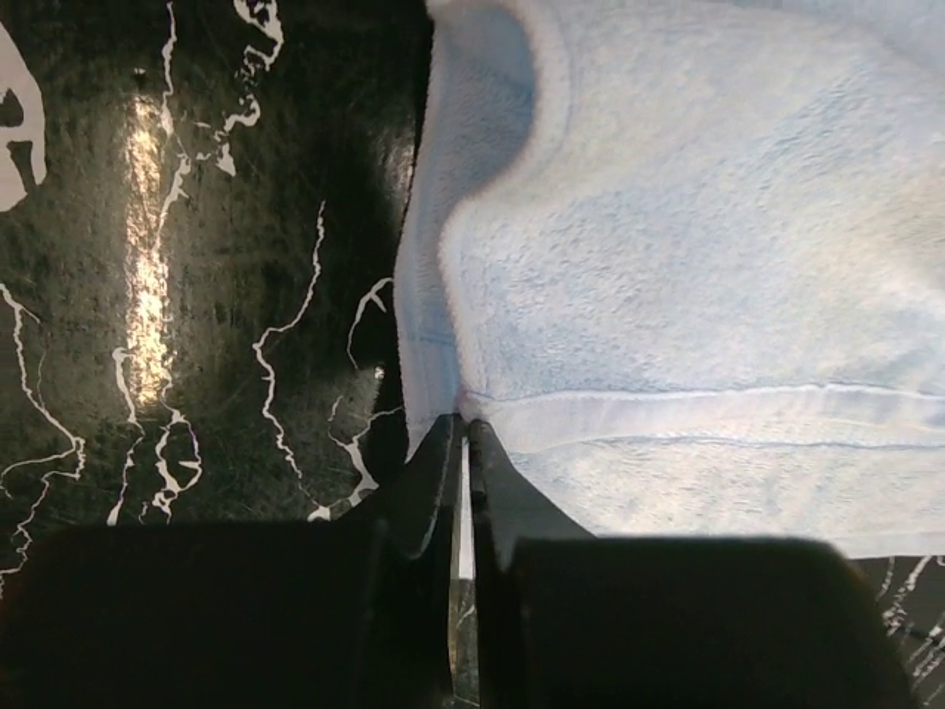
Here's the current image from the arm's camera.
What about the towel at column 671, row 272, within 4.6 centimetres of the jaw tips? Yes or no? No
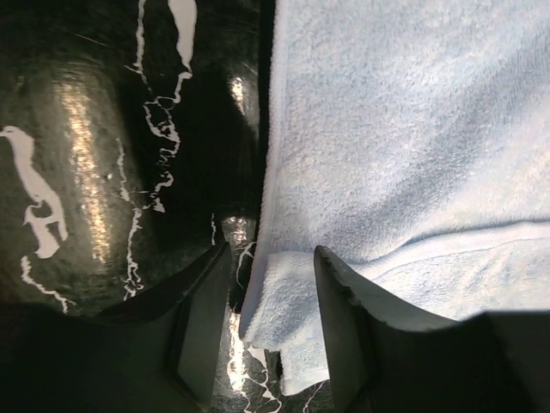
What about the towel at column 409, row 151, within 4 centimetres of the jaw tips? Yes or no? No
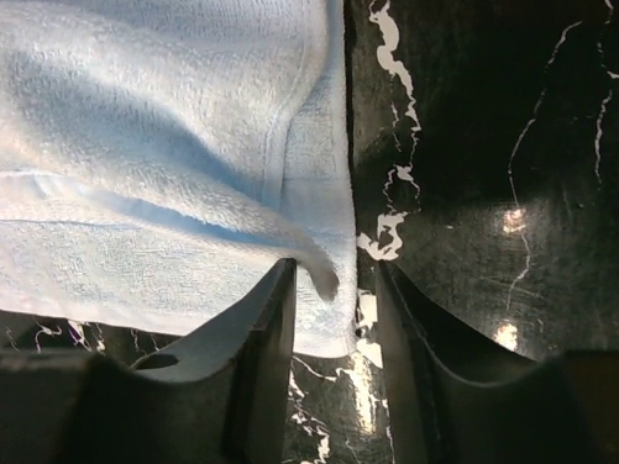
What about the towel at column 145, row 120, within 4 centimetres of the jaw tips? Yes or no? No
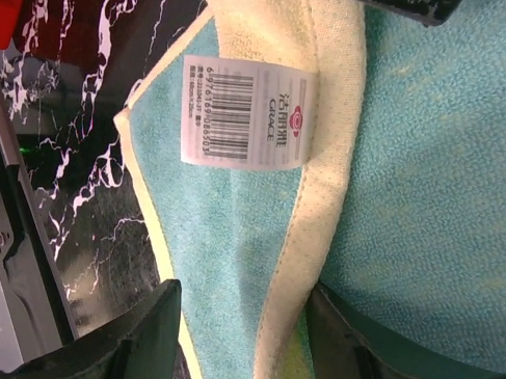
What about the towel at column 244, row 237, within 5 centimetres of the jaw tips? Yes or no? Yes
